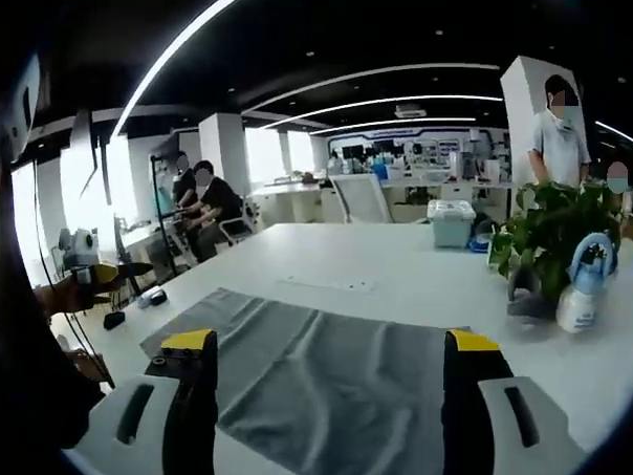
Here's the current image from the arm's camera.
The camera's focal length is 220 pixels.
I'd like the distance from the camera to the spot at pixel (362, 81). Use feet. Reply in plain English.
Roughly 11.5 feet from the viewpoint.

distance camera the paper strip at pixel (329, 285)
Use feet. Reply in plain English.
Estimated at 2.0 feet.

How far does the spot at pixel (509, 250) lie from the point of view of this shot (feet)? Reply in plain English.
Close to 1.3 feet.

